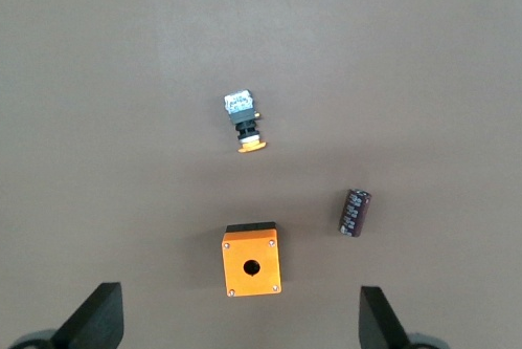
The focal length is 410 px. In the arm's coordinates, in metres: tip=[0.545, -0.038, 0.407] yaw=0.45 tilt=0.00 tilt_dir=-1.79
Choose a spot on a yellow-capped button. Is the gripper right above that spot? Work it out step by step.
Yellow-capped button: at (245, 124)
Spot straight below the gripper: (261, 156)
Gap right in the image ≈ -0.021 m
Gap up in the image ≈ 0.047 m
Image right, in the arm's axes = (cos(yaw), sin(yaw)) = (cos(0.45), sin(0.45)) = (0.900, 0.435)
Image up, in the arm's axes = (-sin(yaw), cos(yaw)) = (-0.435, 0.900)
Move = gap right · image right + gap up · image up = -0.021 · (0.900, 0.435) + 0.047 · (-0.435, 0.900) = (-0.039, 0.033) m
New position = tip + move = (0.545, -0.038) + (-0.039, 0.033) = (0.506, -0.005) m
Distance to move = √((-0.039)² + 0.033²) = 0.051 m
Lined up (within 0.02 m)? 0.051 ≥ 0.02, so no
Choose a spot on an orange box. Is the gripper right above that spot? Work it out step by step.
Orange box: at (251, 262)
Spot straight below the gripper: (261, 156)
Gap right in the image ≈ -0.015 m
Gap up in the image ≈ -0.139 m
Image right, in the arm's axes = (cos(yaw), sin(yaw)) = (cos(0.45), sin(0.45)) = (0.900, 0.435)
Image up, in the arm's axes = (-sin(yaw), cos(yaw)) = (-0.435, 0.900)
Move = gap right · image right + gap up · image up = -0.015 · (0.900, 0.435) + (-0.139) · (-0.435, 0.900) = (0.047, -0.132) m
New position = tip + move = (0.545, -0.038) + (0.047, -0.132) = (0.592, -0.170) m
Distance to move = √(0.047² + (-0.132)²) = 0.140 m
Lined up (within 0.02 m)? 0.140 ≥ 0.02, so no
